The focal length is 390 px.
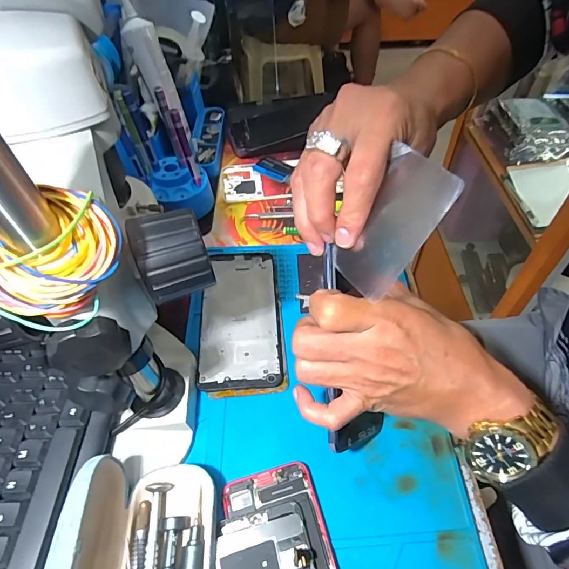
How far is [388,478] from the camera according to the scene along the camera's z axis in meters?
0.285

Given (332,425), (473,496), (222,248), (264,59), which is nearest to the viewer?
(332,425)

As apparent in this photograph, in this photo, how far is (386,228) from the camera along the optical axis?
9.45 inches

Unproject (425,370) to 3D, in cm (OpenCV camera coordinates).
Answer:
(8.9, 5.4, 23.4)

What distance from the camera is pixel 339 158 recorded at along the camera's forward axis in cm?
23.6

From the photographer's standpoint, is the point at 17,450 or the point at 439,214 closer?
the point at 439,214

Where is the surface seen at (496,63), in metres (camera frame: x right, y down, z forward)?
(0.177, -0.181, 0.329)

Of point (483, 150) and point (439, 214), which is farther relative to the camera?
point (483, 150)

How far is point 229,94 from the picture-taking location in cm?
62.9

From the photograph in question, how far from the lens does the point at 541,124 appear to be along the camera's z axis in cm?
74.4

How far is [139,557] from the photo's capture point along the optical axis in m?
0.250

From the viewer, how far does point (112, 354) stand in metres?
0.210

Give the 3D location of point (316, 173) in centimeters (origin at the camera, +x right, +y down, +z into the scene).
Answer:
(2.0, -6.3, 23.2)

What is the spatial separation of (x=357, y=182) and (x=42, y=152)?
0.645 ft

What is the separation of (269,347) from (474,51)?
0.298m

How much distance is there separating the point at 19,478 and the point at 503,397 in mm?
314

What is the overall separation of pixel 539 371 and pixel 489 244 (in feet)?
2.114

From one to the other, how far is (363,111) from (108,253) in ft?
0.525

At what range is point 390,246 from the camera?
23.8 centimetres

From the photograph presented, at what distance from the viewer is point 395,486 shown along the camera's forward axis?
281mm

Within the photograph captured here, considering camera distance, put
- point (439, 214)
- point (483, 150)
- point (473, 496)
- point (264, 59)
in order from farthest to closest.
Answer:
point (264, 59), point (483, 150), point (473, 496), point (439, 214)

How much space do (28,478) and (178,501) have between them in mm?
96

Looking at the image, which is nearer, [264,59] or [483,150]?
[483,150]
